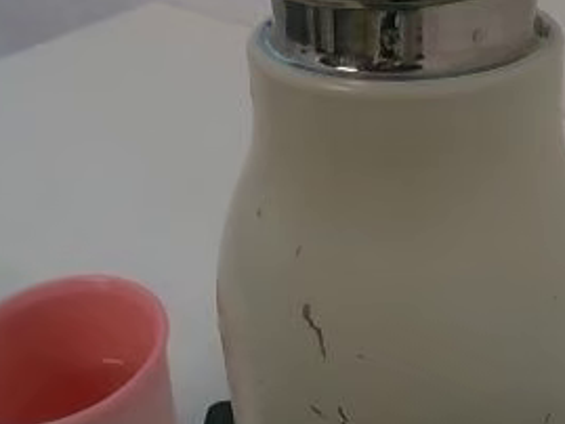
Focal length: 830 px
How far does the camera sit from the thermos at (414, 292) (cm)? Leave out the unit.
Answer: 11.6
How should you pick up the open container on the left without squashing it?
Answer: Grip its sides gently.
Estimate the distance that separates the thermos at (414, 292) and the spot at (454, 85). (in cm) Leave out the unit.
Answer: 3.0
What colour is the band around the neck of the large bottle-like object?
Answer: The band is shiny silver.
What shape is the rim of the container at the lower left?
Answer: Its rim is round.
